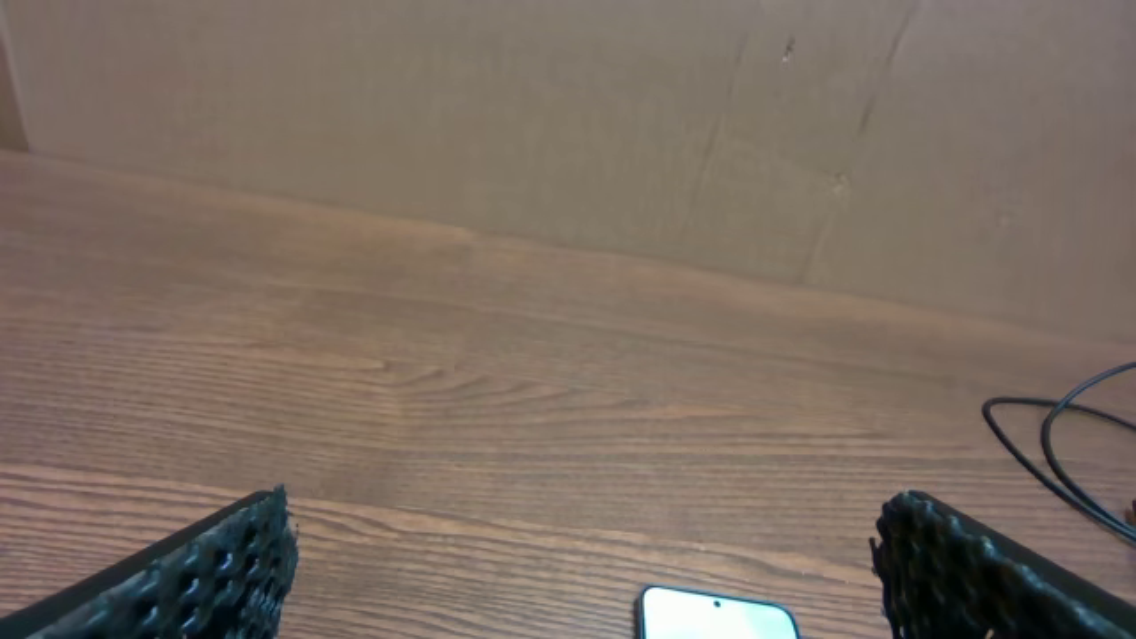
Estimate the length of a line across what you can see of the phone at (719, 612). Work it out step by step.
Physical span ≈ 7.3 cm
Opposite edges: (638, 612), (787, 612)
Apparent span = 787 − 638 = 149 px
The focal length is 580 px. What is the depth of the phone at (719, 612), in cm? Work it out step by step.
Distance = focal length × physical span ÷ apparent span = 580 × 7.3 ÷ 149 = 28.4 cm
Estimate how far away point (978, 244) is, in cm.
63.6
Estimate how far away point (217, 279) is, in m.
0.442
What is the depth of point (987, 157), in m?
0.590
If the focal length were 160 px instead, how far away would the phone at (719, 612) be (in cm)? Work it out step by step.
Distance = focal length × physical span ÷ apparent span = 160 × 7.3 ÷ 149 = 7.8 cm
